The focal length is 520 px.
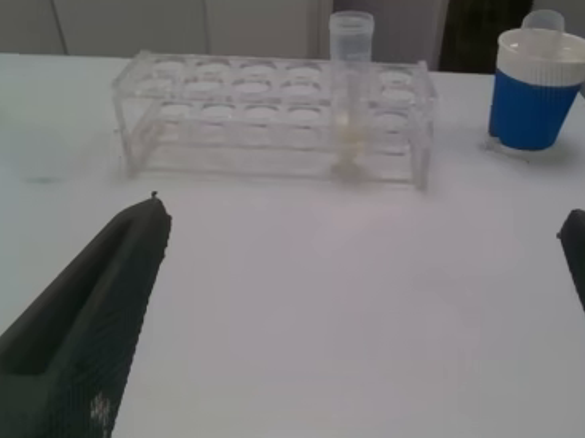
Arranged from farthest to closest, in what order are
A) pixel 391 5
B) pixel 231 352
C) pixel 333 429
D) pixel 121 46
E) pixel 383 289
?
pixel 121 46, pixel 391 5, pixel 383 289, pixel 231 352, pixel 333 429

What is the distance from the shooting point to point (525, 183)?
0.42 meters

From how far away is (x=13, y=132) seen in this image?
0.48 m

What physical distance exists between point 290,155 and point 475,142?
0.18 metres

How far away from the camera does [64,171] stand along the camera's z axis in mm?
435

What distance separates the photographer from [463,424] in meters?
0.25

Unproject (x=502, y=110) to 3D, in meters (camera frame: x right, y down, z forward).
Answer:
(0.181, -0.093, 0.438)

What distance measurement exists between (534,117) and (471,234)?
135 millimetres

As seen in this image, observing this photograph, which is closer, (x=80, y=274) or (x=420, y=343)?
(x=80, y=274)

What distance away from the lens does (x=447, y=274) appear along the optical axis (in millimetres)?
331

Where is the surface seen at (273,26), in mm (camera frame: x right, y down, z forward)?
(-40, -426, 1170)

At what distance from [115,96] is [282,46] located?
837 millimetres

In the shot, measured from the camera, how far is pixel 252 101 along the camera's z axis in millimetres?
393

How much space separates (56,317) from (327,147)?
0.33 m

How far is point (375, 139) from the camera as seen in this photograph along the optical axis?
15.83 inches

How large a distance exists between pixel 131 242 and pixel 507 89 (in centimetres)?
39.8

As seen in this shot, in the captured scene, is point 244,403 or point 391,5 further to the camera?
point 391,5

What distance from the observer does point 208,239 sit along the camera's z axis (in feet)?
1.19

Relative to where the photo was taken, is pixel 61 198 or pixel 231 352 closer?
pixel 231 352

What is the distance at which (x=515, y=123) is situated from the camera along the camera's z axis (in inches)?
17.10

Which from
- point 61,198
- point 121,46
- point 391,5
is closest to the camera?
point 61,198

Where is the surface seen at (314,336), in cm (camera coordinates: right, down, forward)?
(1.3, 6.8, 29.3)

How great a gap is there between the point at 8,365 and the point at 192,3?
141.4 cm
